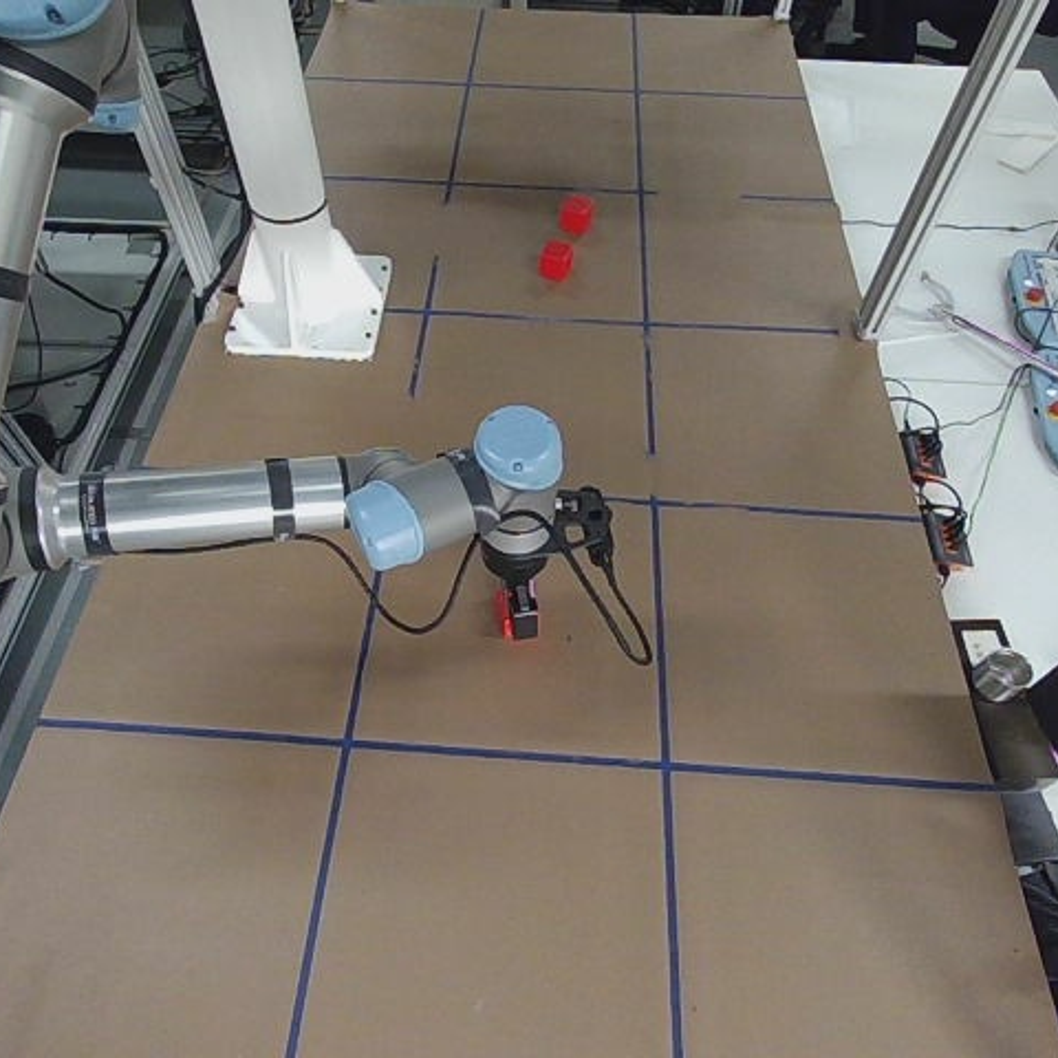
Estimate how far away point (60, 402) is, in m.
2.334
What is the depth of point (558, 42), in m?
2.072
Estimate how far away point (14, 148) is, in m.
0.542
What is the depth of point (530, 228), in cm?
163.0
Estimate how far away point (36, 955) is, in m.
0.890
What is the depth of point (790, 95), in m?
1.939
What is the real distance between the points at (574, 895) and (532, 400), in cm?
76.1
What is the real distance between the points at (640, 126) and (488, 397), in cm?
91.6
